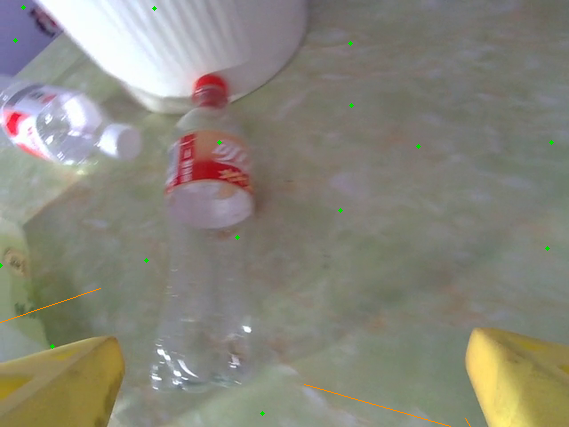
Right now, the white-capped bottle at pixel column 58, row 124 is 31 cm from the gripper tips.
